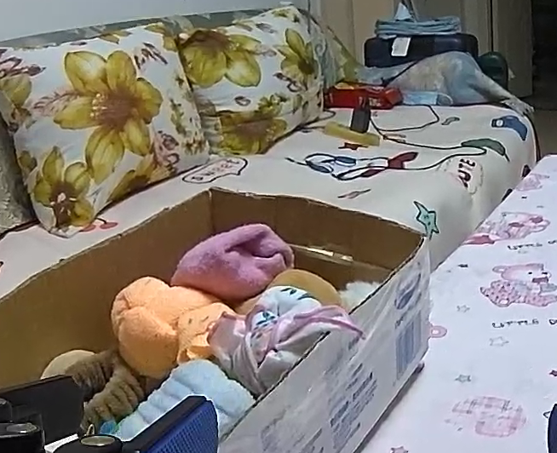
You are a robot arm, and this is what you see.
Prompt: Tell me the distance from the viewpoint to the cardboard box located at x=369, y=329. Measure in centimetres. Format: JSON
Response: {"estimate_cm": 34.0}

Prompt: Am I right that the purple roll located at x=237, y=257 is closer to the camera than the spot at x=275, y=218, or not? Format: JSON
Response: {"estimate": true}

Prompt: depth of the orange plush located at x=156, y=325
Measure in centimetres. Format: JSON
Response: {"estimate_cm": 36.1}

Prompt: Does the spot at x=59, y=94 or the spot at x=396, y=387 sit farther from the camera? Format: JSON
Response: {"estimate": "spot at x=59, y=94"}

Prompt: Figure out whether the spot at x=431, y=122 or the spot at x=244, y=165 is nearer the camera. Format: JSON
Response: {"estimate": "spot at x=244, y=165"}

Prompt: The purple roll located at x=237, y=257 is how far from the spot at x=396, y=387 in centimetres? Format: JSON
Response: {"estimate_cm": 13.0}

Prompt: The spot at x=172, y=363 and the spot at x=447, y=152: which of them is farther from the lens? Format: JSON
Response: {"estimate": "spot at x=447, y=152"}

